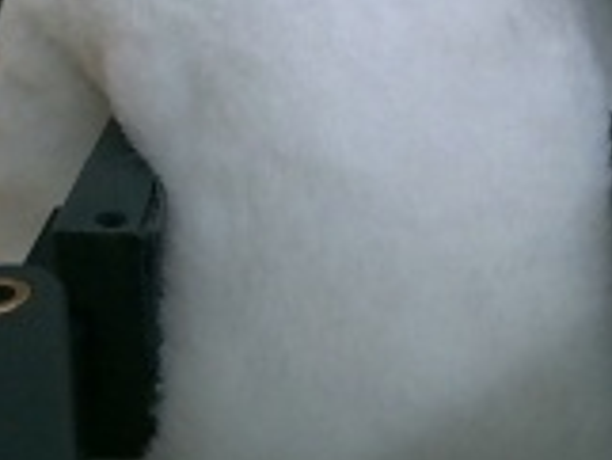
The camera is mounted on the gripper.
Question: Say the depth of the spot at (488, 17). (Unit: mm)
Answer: 83 mm

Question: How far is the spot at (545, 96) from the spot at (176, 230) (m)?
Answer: 0.040 m

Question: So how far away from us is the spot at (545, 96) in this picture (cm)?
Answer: 8.3 cm

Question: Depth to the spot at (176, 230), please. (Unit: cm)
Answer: 8.3 cm

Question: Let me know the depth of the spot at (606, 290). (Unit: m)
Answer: 0.082 m

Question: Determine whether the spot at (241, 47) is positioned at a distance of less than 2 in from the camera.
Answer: no

